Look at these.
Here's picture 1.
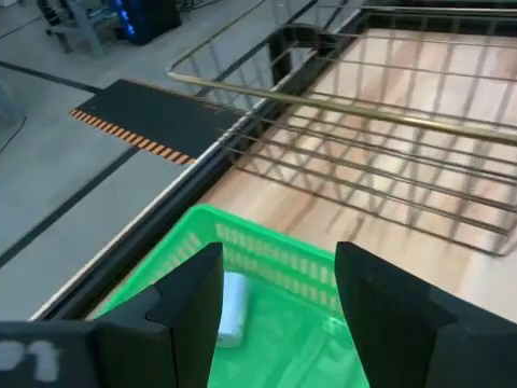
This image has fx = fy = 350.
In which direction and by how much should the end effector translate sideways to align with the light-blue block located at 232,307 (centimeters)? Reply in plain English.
Best guess: 2.3 cm to the left.

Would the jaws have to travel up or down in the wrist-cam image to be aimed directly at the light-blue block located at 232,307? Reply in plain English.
It's down.

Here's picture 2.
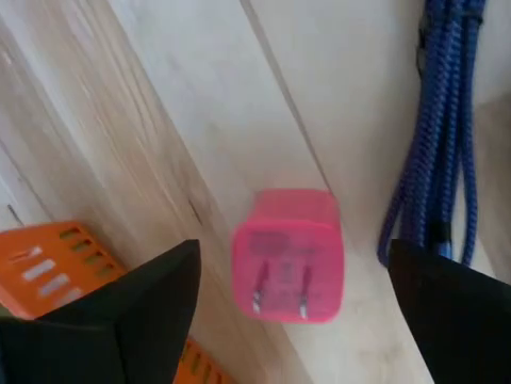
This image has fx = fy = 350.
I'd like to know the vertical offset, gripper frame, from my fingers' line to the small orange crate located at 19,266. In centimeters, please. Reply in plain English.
Move 0.5 cm down.

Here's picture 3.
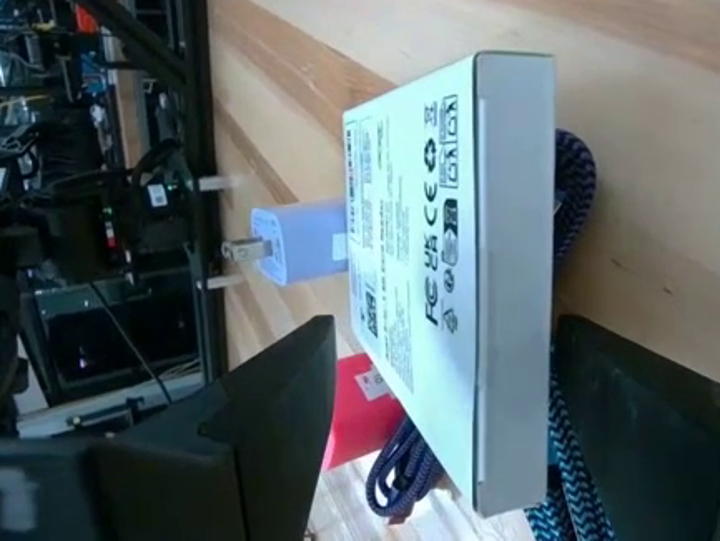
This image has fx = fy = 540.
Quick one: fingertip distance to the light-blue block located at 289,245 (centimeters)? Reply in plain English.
The gap is 8.4 cm.

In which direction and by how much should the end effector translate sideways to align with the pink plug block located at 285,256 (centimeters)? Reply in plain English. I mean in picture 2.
I'd say 0.4 cm to the left.

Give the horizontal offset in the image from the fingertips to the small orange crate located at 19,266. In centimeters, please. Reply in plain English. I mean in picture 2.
About 9.2 cm to the left.

